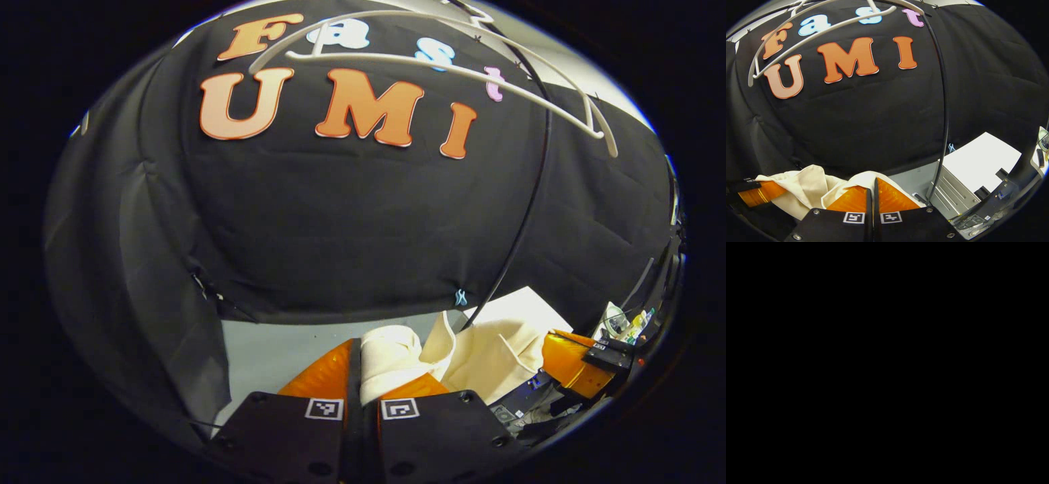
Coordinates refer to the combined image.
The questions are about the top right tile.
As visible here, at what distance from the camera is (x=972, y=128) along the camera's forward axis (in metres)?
1.249

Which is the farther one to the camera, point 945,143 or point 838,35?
point 838,35

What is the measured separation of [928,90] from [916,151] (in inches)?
27.49

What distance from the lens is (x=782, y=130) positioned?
736 mm

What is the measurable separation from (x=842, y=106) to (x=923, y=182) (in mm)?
1123

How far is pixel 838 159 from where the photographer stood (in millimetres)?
979

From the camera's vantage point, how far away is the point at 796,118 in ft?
2.340

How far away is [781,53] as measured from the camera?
0.469 metres

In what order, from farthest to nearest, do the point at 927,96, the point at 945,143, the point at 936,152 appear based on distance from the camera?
the point at 936,152 > the point at 927,96 > the point at 945,143

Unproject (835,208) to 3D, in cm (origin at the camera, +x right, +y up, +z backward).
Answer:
(-3.8, -8.0, -6.7)

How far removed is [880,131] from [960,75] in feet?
3.398

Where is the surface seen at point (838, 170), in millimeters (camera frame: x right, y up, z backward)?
(-460, -560, -1047)

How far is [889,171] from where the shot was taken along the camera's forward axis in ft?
4.030

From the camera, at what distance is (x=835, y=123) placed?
0.836m

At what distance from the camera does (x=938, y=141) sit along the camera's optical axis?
4.256 feet

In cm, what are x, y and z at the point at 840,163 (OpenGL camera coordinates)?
(-41.9, -44.1, -100.5)

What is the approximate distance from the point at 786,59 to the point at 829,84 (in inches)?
15.48

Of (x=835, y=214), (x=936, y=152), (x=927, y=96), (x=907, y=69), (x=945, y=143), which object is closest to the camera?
(x=835, y=214)

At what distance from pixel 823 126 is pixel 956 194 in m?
1.003

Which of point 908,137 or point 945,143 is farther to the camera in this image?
point 908,137

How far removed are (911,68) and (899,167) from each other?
1.122m

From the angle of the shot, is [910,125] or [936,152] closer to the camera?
[910,125]

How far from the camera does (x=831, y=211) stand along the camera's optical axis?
0.058 m
